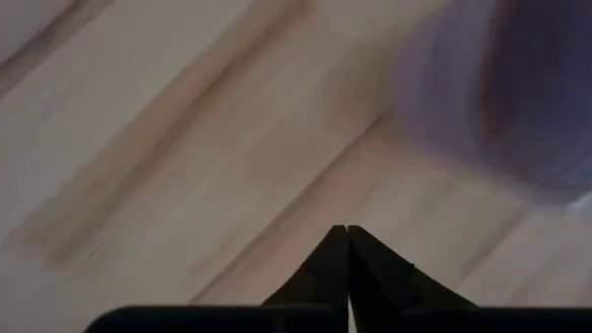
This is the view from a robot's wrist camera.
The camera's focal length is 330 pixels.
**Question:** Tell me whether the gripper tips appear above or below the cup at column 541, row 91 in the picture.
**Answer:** The gripper tips appear below the cup at column 541, row 91 in the picture.

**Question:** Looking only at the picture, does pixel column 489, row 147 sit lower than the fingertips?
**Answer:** No.

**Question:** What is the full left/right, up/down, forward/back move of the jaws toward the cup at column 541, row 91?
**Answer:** It needs 5.6 inches to the right, 1.6 inches up and 5.4 inches forward.

